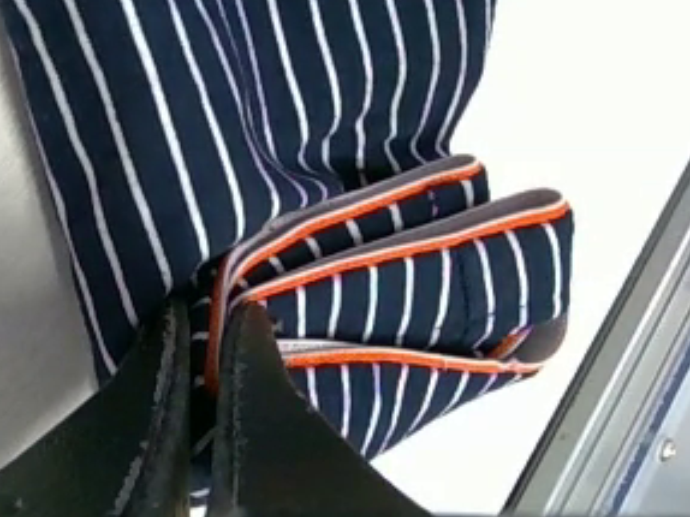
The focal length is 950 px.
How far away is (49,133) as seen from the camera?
0.122 meters

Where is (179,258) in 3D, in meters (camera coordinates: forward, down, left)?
(0.135, 0.000, 0.024)

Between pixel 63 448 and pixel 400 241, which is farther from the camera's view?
pixel 400 241

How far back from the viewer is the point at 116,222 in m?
0.129

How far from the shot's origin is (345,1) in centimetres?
14.8

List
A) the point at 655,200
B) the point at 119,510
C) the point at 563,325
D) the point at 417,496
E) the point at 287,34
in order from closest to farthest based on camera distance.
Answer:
the point at 119,510, the point at 287,34, the point at 563,325, the point at 417,496, the point at 655,200

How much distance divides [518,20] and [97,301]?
13.3 centimetres

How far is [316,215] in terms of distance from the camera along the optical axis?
149 mm

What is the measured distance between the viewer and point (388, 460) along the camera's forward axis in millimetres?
235

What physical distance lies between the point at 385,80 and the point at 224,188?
3.8cm

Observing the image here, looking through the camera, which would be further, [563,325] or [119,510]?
[563,325]

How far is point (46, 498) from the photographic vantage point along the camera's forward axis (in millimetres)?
74

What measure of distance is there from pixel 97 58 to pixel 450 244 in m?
0.066

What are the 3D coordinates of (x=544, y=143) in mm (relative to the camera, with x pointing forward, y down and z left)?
(253, -31, -52)

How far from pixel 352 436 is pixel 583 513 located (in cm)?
23.2

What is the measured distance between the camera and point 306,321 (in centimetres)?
15.1

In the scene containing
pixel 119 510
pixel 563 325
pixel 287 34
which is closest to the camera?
pixel 119 510

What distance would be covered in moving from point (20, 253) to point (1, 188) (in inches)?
0.42

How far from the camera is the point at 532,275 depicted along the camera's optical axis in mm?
166

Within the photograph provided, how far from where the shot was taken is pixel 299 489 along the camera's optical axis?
79 millimetres

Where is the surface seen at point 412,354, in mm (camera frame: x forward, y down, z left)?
(161, 16, -11)

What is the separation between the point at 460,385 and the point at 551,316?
0.021 metres

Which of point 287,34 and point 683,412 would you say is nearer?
point 287,34
